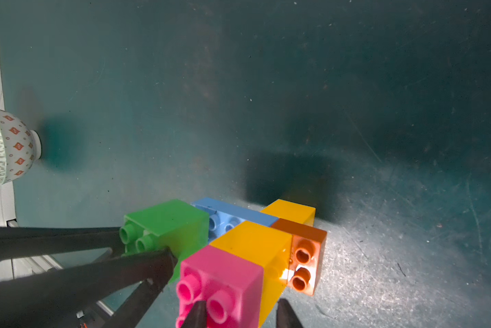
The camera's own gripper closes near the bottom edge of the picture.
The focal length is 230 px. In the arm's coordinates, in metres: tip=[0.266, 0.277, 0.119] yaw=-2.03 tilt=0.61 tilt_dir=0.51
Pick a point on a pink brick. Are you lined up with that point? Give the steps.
Pink brick: pixel (221, 265)
Where the gripper would land if it went straight down: (236, 315)
Offset right in the picture ≈ -0.010 m
Offset up in the picture ≈ 0.017 m
Picture right, in the arm's axes = (cos(yaw), sin(yaw)) = (cos(-2.03), sin(-2.03)) = (-0.443, -0.896)
Picture up, in the arm's axes = (-sin(yaw), cos(yaw)) = (0.896, -0.443)
Move = offset right × picture right + offset up × picture up = -0.010 × (-0.443, -0.896) + 0.017 × (0.896, -0.443) = (0.020, 0.001) m
Target = tip + move = (0.266, 0.277) + (0.020, 0.001) = (0.286, 0.278) m
Distance to move = √(0.020² + 0.001²) = 0.02002 m
Lined up (within 0.02 m)? 0.02002 ≥ 0.02, so no
